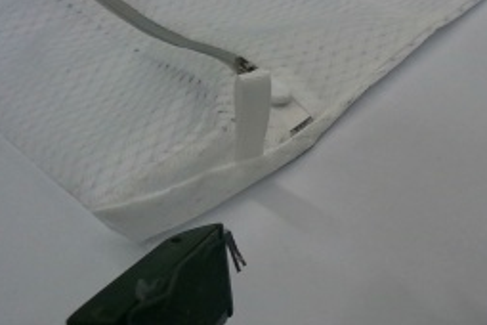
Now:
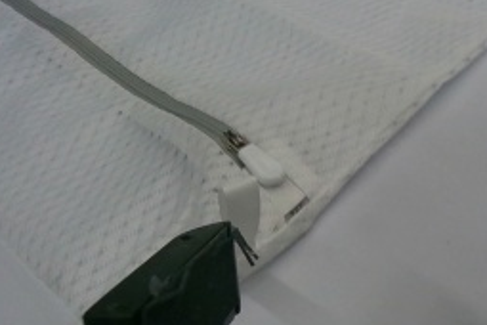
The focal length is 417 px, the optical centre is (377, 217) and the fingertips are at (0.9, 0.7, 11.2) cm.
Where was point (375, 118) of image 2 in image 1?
[375, 54]
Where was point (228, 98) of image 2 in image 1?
[238, 36]
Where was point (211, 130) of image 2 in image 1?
[223, 58]
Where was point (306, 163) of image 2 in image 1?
[310, 89]
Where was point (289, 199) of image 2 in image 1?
[294, 117]
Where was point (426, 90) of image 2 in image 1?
[422, 33]
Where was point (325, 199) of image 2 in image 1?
[327, 121]
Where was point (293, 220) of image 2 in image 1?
[297, 135]
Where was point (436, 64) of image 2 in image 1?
[431, 12]
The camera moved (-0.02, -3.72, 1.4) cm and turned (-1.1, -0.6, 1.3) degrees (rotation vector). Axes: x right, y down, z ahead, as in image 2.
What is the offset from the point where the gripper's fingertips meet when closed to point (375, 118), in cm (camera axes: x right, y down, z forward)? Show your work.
Match in image 1: (375, 54)
Lens distortion: small
Corrected for the turn = (375, 54) rotated by (1.1, 0.6, -1.3) degrees = (376, 45)
Parallax in y = 45 − 118 = -73 px
Pixels from centre = 45 − 217 = -172 px
Depth = (focal length × move down − pixels from centre × move ahead) / parallax = (417 × (-3.72) − (-172) × 1.4) / (-73) = (-1551.24 − (-240.8)) / (-73) = -1310.44 / (-73) = 18.0 cm
Right of the camera = (x − centre x) × depth / focal length = (375 − 377) × 18.0 / 417 = -0.1 cm
Down from the camera = (y − centre y) × depth / focal length = (118 − 217) × 18.0 / 417 = -4.3 cm
Offset = (right, down, depth) − fingertips = (-0.1, -4.3, 18.0) − (0.9, 0.7, 11.2) = (-1.0, -5.0, 6.8) cm
Would the fingertips close on that exact spot? no
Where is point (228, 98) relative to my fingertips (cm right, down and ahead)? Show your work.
Match in image 1: (238, 36)
Lens distortion: small
Corrected for the turn = (238, 36) rotated by (1.1, 0.6, -1.3) degrees = (238, 30)
Parallax in y = 30 − 98 = -68 px
Pixels from centre = 30 − 217 = -187 px
Depth = (focal length × move down − pixels from centre × move ahead) / parallax = (417 × (-3.72) − (-187) × 1.4) / (-68) = (-1551.24 − (-261.8)) / (-68) = -1289.44 / (-68) = 19.0 cm
Right of the camera = (x − centre x) × depth / focal length = (228 − 377) × 19.0 / 417 = -6.8 cm
Down from the camera = (y − centre y) × depth / focal length = (98 − 217) × 19.0 / 417 = -5.4 cm
Offset = (right, down, depth) − fingertips = (-6.8, -5.4, 19.0) − (0.9, 0.7, 11.2) = (-7.7, -6.1, 7.8) cm
Would the fingertips close on that exact spot? no
